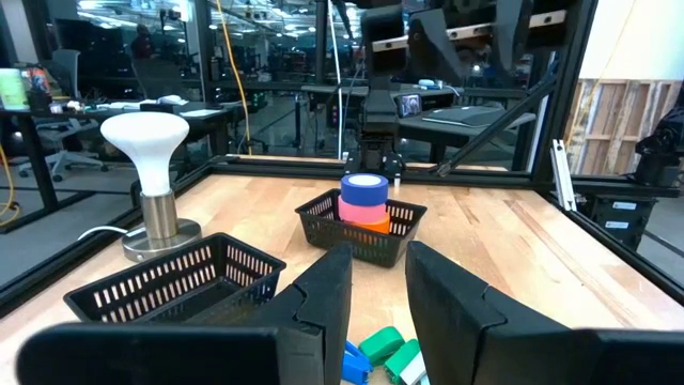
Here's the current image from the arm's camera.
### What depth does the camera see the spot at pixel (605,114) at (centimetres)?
342.4 cm

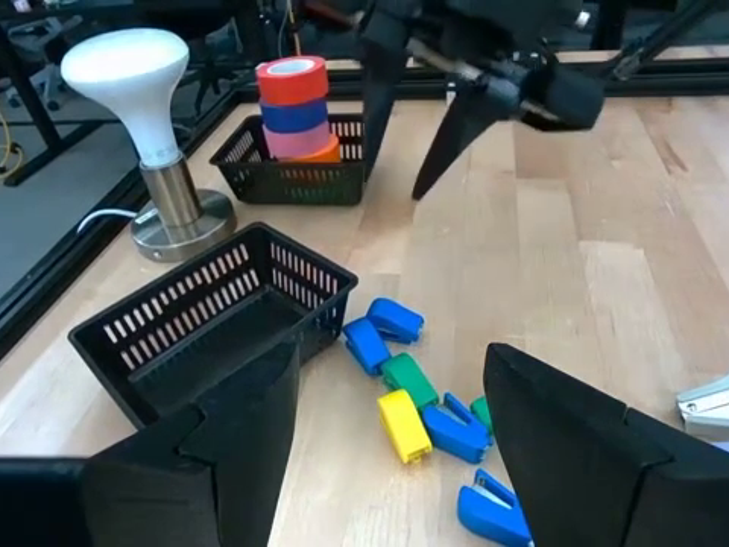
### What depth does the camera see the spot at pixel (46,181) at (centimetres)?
267.4 cm

